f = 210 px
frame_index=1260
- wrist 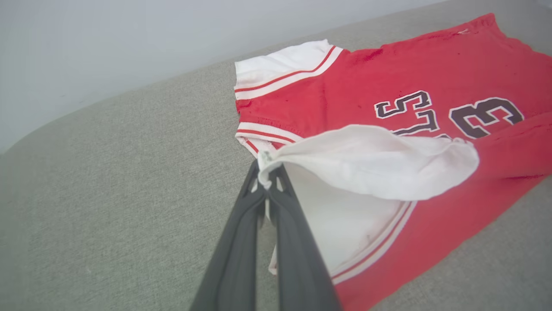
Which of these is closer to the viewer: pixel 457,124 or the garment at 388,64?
Pixel 457,124
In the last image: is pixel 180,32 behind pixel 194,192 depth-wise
Yes
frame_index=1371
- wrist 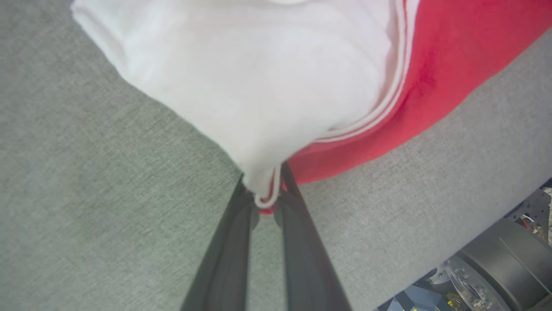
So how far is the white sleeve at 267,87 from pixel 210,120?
3.3 cm
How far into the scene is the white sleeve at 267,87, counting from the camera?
10.7 cm
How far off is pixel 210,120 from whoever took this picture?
10.7 cm
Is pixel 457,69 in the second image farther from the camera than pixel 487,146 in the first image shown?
No
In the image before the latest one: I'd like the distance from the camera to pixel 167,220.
19.6 cm
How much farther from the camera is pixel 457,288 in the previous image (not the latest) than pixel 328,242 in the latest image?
2.4 cm
